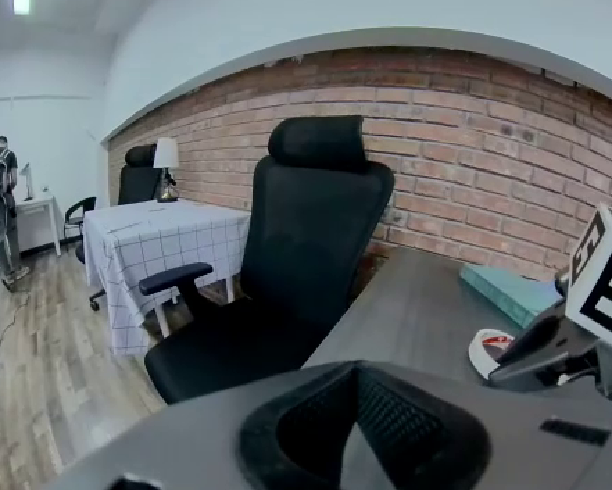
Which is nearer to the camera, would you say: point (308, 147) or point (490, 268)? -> Point (490, 268) is closest.
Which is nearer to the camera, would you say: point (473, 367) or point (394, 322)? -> Point (473, 367) is closest.
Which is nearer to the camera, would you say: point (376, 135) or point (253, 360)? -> Point (253, 360) is closest.
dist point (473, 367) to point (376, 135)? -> ~70.4 centimetres
